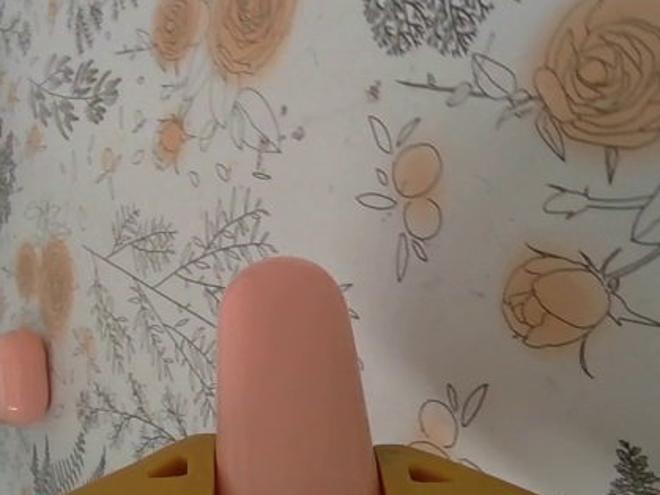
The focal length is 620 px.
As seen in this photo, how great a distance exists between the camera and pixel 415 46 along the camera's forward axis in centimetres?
13.1

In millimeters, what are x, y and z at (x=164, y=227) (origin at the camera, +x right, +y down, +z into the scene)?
(-56, -7, 207)

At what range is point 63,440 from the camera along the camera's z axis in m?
0.273

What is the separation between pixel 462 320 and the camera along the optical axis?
4.81 inches

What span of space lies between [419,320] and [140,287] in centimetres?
12.4

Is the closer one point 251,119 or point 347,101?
point 347,101

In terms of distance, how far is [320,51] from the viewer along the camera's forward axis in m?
0.152

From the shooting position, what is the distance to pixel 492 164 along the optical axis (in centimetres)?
11.7

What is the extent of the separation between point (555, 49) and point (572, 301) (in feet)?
0.143

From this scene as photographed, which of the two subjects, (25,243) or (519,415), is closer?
(519,415)

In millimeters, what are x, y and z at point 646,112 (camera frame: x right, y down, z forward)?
(49, -21, 98)

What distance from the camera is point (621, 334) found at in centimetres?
10.1

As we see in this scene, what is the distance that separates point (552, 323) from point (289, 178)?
0.254 feet

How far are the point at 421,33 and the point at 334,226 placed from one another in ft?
0.154

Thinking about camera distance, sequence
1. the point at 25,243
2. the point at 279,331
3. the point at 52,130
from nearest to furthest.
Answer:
the point at 279,331
the point at 52,130
the point at 25,243

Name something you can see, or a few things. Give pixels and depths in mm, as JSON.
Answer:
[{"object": "pink case", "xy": [285, 393], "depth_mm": 81}]

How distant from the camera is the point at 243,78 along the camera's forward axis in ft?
0.573

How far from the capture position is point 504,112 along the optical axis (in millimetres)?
116
